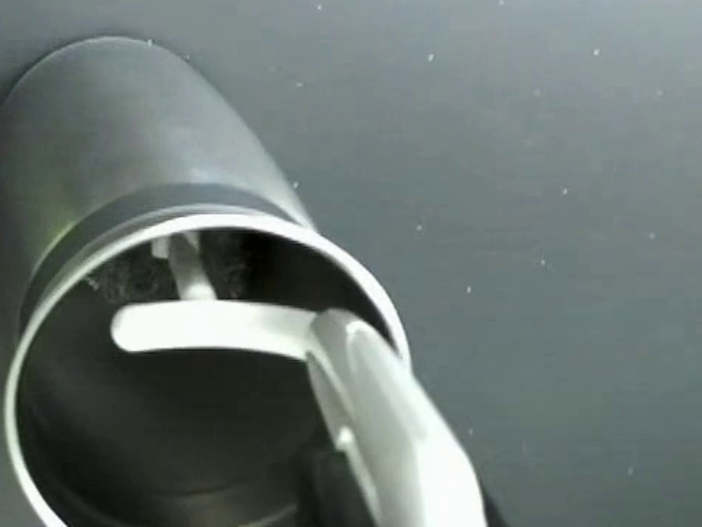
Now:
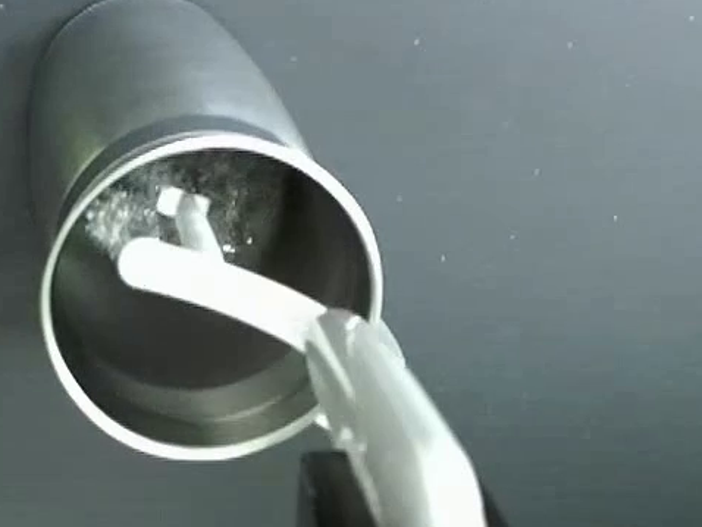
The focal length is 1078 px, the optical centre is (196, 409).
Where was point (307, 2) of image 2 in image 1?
[308, 22]
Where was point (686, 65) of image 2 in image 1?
out of view
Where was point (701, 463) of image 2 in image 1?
out of view
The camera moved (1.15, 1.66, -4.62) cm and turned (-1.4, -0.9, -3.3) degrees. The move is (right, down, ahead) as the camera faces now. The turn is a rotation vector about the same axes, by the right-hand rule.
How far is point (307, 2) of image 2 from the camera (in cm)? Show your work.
In image 1: (308, 22)
Lens distortion: small
Without the rotation = (308, 22) rotated by (1.4, 0.9, 3.3) degrees = (349, -1)
Disparity in x = 349 - 307 = 42 px
Pixels from centre = 349 - 196 = 153 px
Depth = (focal length * move right - pixels from centre * move ahead) / disparity = (1078 * 1.15 - 153 * (-4.62)) / 42 = (1239.7 - (-706.86)) / 42 = 1946.56 / 42 = 46.3 cm
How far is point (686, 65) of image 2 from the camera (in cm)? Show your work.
In image 1: out of view, so can't triangulate
Depth by eye: about 48.8 cm
